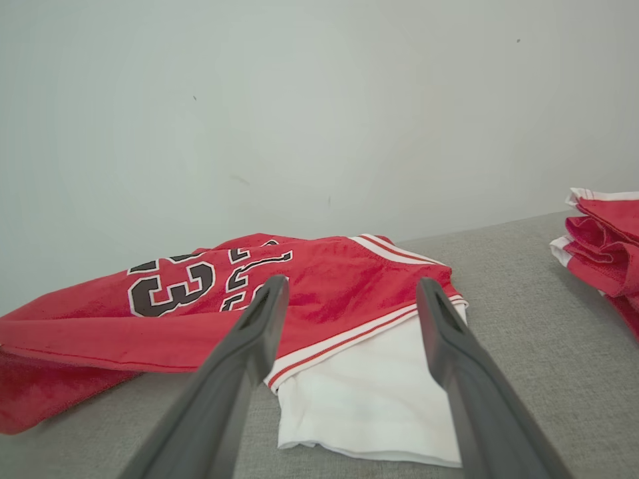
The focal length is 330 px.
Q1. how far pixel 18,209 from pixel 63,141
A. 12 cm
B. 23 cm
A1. B.

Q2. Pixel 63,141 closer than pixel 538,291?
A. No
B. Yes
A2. A.

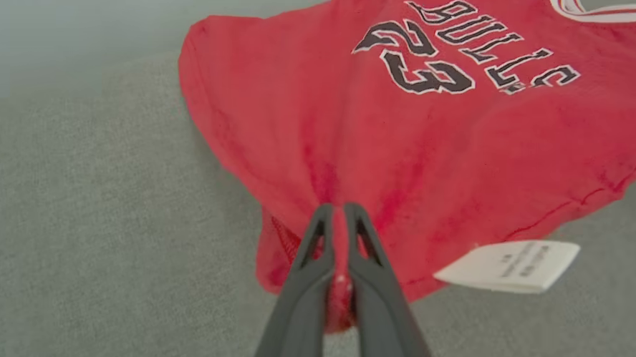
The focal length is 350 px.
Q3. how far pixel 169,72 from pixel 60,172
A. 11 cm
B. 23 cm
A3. A.

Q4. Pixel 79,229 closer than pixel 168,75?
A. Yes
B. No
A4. A.

